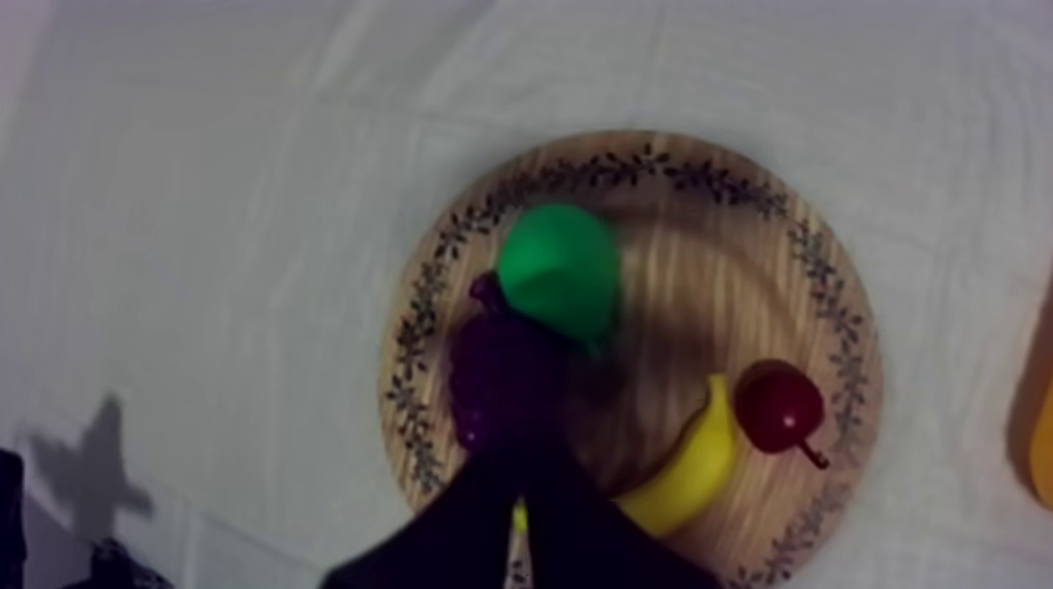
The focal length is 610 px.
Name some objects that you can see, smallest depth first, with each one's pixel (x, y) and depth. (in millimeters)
- red toy cherry: [777, 406], 301 mm
- green toy fruit: [558, 267], 313 mm
- yellow toy banana: [702, 462], 319 mm
- purple toy grapes: [508, 375], 324 mm
- round wooden plate: [726, 268], 349 mm

